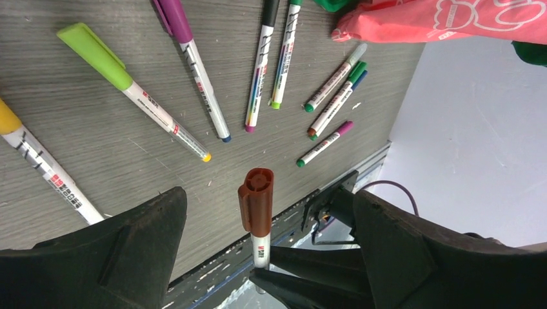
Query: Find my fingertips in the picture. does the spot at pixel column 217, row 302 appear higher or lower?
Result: lower
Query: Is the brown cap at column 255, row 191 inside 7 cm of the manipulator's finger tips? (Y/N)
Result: Y
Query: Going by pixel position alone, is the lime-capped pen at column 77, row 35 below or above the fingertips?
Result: above
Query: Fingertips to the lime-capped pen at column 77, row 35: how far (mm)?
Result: 125
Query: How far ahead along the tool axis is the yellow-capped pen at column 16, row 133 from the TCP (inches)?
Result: 0.6
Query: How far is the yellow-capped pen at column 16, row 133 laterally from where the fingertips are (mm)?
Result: left 126
